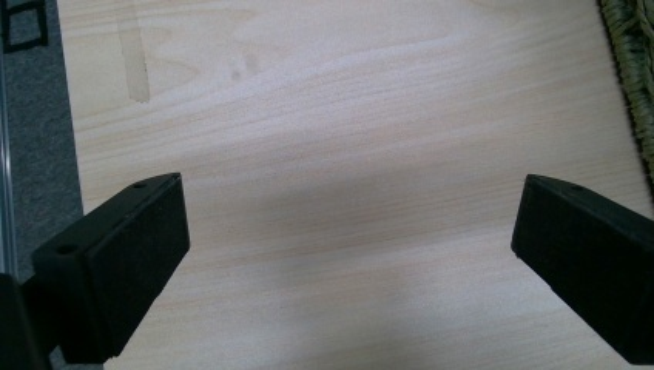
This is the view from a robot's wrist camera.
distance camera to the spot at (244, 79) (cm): 14.9
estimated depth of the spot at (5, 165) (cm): 81.0
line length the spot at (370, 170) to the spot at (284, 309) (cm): 6.9
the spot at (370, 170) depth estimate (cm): 14.5
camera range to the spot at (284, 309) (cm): 14.0
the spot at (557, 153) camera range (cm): 14.4
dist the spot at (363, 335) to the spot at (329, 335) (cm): 1.4
